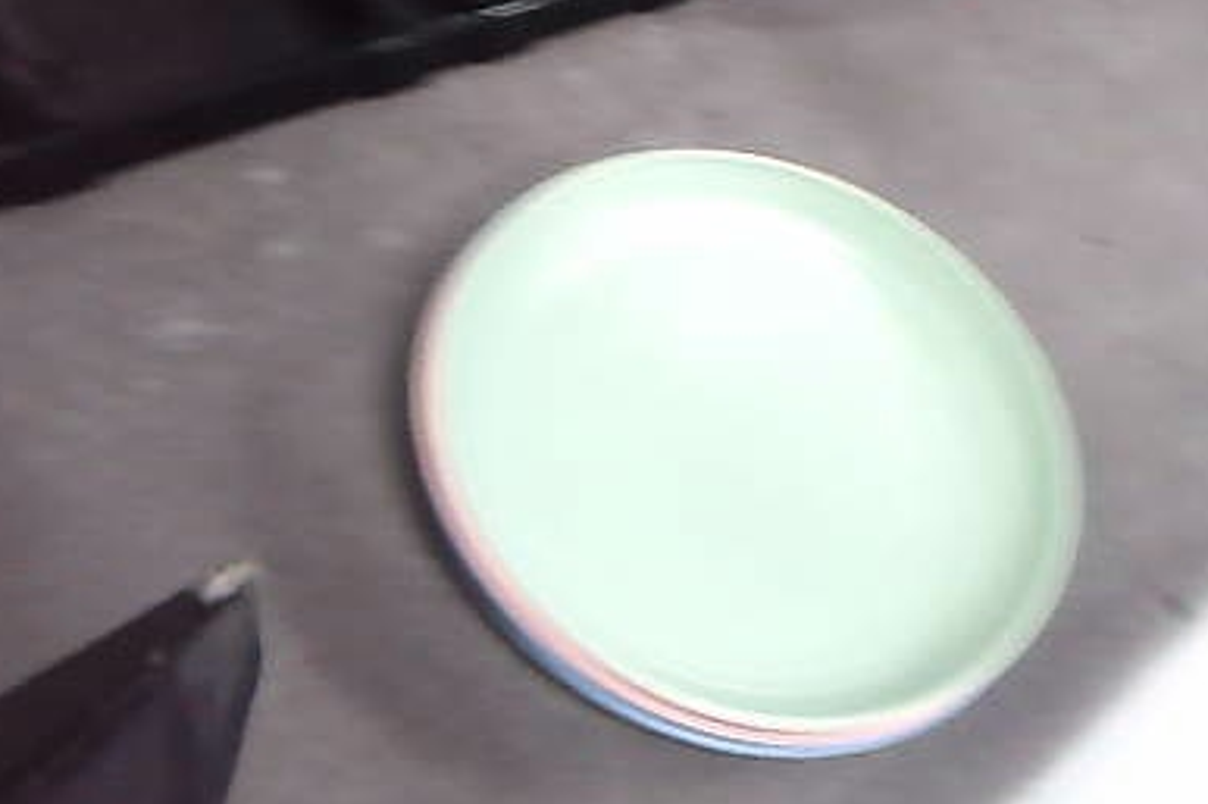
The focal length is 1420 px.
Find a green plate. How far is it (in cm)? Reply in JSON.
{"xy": [746, 445], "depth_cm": 47.0}
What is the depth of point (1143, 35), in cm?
68.9
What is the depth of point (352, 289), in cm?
46.9
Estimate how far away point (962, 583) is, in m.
0.455
